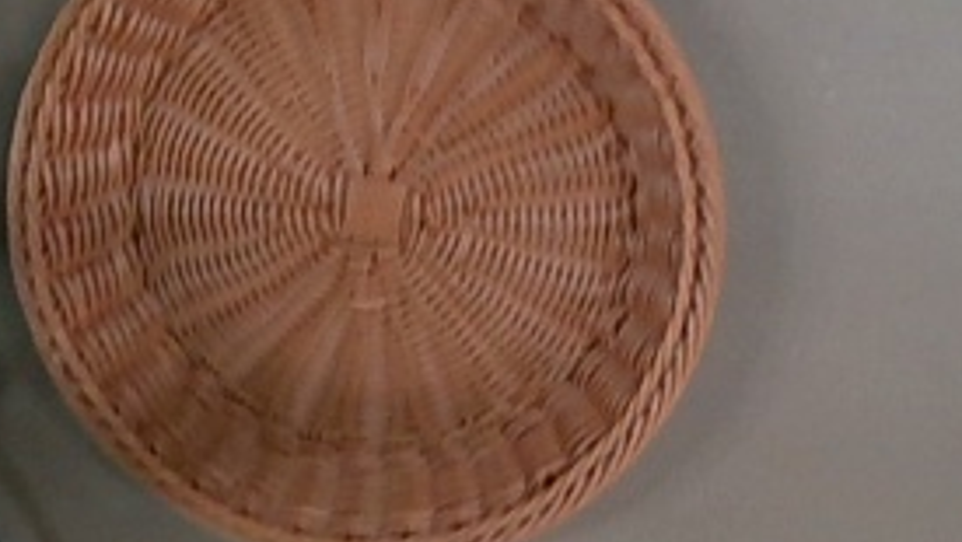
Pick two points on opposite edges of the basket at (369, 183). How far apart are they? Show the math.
Actual size ≈ 28.8 cm
Opposite edges: (12, 211), (722, 211)
Size in pixels = 722 - 12 = 710 px
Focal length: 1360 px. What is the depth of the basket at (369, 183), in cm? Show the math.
Distance = focal length · actual size / size in pixels = 1360 · 28.8 / 710 = 55.2 cm
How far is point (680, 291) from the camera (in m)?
0.54
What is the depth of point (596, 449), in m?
0.56
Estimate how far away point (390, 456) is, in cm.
60.1
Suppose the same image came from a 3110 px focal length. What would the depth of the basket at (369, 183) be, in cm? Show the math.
Distance = focal length · actual size / size in pixels = 3110 · 28.8 / 710 = 126.2 cm
